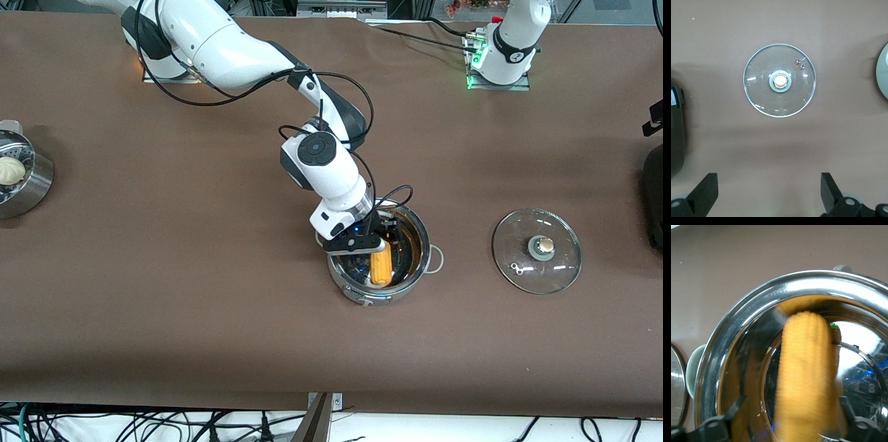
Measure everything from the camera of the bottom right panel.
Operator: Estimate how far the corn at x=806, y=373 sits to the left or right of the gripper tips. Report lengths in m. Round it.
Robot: right: 0.01 m
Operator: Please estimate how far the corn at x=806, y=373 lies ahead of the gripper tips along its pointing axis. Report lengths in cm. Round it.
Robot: 2 cm
